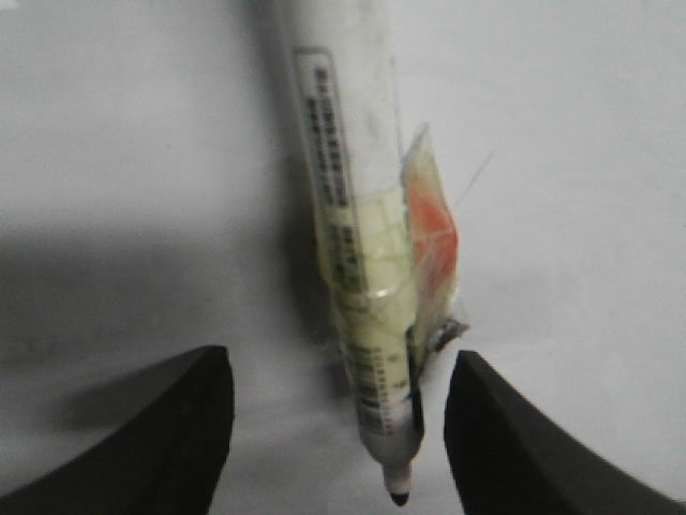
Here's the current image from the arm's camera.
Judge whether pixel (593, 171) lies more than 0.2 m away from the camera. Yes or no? no
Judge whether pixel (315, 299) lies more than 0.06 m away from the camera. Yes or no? yes
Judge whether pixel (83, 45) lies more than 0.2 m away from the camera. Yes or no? no
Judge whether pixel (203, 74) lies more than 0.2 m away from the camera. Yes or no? no
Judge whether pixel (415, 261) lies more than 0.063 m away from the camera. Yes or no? yes
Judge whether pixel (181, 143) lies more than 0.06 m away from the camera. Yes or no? yes
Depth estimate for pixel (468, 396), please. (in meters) about 0.100 m
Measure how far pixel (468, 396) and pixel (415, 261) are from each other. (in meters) about 0.028 m
